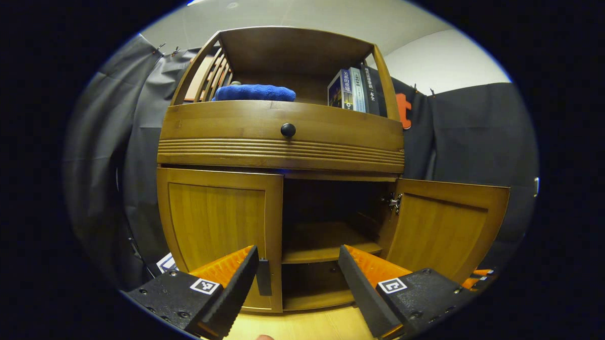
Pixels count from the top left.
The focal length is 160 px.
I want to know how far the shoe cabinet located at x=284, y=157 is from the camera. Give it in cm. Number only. 27.3
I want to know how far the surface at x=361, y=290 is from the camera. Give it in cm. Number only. 7.2
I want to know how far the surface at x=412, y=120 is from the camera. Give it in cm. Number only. 76.8
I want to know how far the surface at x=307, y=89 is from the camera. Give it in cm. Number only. 64.8
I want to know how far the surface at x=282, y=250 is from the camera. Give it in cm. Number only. 33.5
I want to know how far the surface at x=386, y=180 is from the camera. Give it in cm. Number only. 31.0
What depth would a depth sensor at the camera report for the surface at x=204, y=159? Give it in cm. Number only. 24.9
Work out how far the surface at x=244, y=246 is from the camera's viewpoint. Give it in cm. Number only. 27.5
